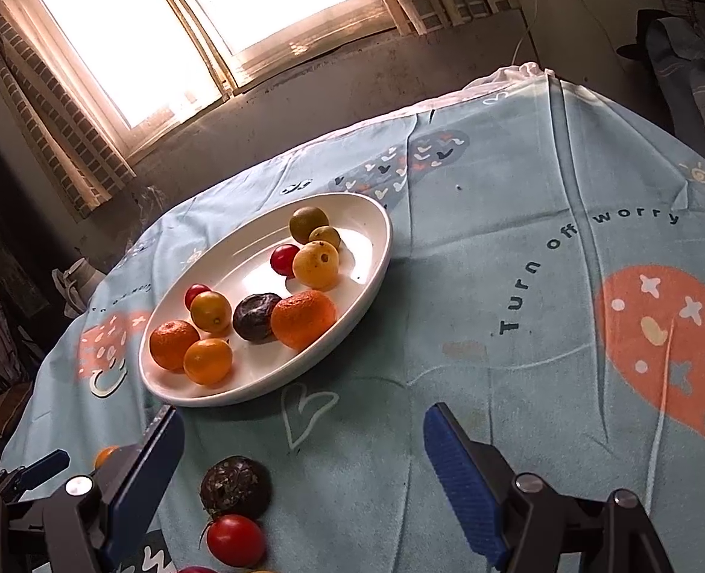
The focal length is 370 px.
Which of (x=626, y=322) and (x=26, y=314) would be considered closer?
(x=626, y=322)

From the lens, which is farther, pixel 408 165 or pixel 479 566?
pixel 408 165

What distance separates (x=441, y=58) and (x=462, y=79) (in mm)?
90

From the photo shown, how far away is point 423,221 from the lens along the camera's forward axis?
31.5 centimetres

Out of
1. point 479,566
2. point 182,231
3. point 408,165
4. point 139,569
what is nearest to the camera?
point 479,566

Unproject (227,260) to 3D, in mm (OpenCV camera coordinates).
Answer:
(-140, -30, 401)

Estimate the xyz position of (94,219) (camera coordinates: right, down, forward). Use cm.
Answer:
(-108.1, -30.7, 128.2)

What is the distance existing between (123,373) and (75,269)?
2.810 ft

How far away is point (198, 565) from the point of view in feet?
0.518

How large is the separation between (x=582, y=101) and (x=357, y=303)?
0.407 metres

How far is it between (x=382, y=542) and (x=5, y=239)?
1.816m

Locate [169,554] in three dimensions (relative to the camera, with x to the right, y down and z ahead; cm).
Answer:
(-11.3, 17.2, 17.0)

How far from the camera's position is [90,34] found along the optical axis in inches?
34.52

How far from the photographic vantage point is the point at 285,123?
1067 millimetres

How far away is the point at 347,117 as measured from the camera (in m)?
1.051

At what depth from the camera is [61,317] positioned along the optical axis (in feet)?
4.400

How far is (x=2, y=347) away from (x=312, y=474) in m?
2.168

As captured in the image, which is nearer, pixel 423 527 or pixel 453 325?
pixel 423 527

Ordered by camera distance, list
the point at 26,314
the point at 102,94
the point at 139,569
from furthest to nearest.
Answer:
the point at 26,314 > the point at 102,94 > the point at 139,569

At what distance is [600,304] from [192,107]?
121.1 centimetres

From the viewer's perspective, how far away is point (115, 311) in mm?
472

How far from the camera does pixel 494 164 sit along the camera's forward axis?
1.059 ft

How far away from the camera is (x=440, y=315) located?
23.4 centimetres
